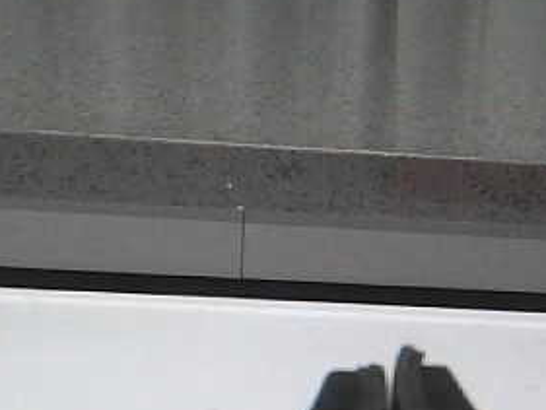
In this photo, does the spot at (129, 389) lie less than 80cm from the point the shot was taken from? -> Yes
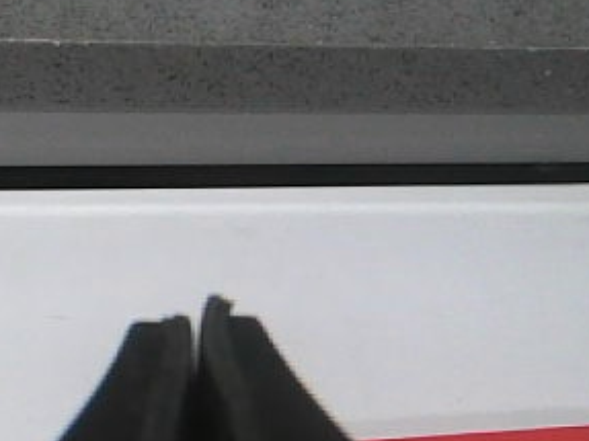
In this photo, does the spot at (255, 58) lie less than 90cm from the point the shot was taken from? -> Yes
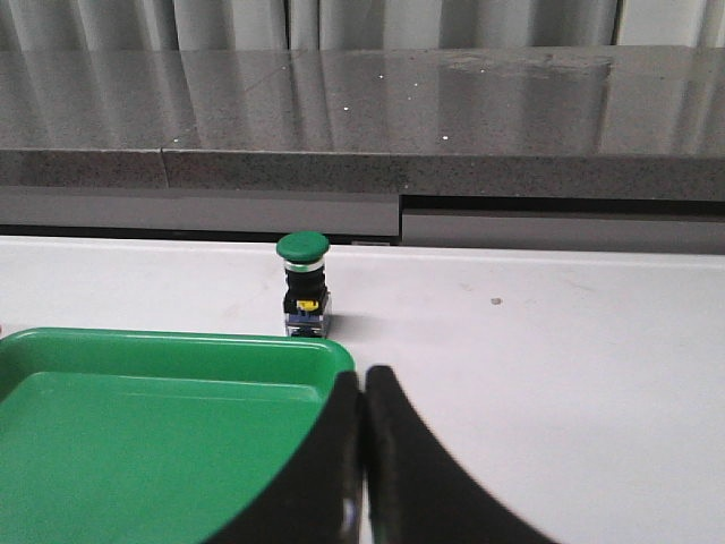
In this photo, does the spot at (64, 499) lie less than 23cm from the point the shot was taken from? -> No
